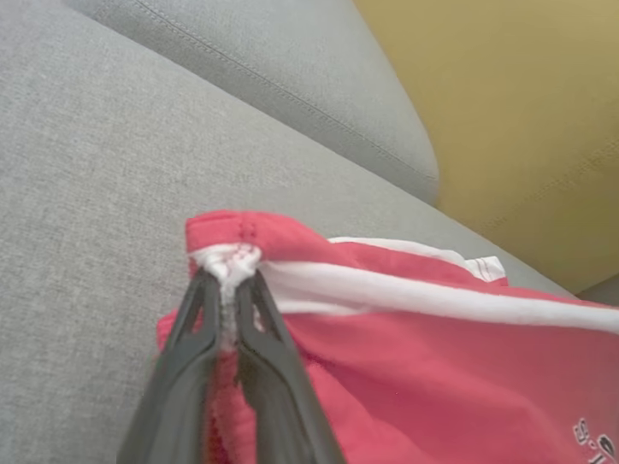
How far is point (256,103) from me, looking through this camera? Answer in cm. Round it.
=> Its depth is about 48 cm.
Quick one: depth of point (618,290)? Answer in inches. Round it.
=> Roughly 31 in from the viewpoint.
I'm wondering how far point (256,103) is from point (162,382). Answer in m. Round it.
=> Looks like 0.45 m.
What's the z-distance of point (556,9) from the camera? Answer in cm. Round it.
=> Point (556,9) sits about 71 cm away.
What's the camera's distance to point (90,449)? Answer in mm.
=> The depth is 104 mm.
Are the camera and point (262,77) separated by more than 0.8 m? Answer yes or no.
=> no
